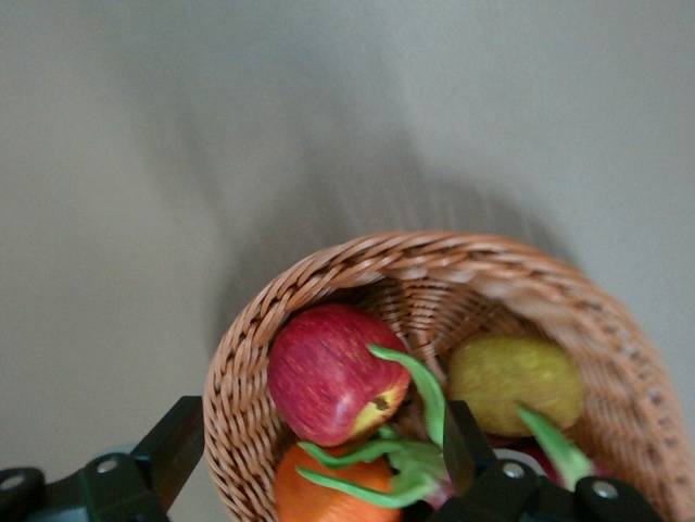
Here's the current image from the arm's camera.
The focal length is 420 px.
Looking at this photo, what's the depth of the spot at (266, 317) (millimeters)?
209 mm.
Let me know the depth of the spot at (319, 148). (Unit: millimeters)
248 mm.
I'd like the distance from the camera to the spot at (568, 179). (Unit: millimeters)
237 mm.
